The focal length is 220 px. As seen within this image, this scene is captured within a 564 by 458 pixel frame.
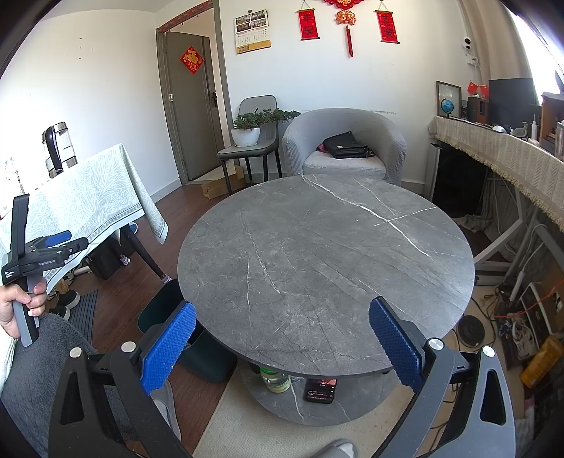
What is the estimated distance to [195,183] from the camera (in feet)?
7.73

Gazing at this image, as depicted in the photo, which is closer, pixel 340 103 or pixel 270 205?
pixel 270 205

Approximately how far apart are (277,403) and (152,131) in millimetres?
2494

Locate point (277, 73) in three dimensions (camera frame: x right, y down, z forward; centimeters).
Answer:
(-3.1, -133.8, 139.8)

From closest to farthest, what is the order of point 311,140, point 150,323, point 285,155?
point 150,323 < point 285,155 < point 311,140

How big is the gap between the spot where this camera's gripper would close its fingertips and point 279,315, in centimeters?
9.0

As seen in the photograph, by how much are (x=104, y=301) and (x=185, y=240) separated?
1.08 metres

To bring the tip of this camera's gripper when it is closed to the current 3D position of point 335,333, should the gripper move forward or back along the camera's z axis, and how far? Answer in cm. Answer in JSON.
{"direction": "forward", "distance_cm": 5.4}

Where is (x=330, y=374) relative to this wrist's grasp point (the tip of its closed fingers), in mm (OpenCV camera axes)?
(39, 77, 21)

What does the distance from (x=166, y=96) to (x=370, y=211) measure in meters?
2.55

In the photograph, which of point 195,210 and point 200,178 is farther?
point 200,178

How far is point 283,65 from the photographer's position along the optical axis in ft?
4.40

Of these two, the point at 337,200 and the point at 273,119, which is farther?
the point at 273,119

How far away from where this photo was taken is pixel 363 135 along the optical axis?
130.8cm

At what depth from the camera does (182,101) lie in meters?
2.01

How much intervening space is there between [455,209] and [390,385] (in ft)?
4.88

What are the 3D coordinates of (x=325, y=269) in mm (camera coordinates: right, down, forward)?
(53, 39, 256)

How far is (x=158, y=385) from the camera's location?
0.202 ft

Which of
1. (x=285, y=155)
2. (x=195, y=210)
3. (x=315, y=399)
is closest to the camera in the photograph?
(x=315, y=399)

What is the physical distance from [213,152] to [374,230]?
9.411ft

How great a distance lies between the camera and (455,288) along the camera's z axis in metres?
0.19

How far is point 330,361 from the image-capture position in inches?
6.30

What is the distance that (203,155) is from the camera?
8.408 ft

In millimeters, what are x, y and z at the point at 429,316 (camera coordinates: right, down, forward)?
(152, 82, 174)

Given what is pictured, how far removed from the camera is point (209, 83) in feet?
7.44

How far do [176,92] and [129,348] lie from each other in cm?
276.4

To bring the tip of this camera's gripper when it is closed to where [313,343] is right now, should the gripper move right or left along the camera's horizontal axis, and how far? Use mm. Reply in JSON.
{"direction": "right", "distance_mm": 28}
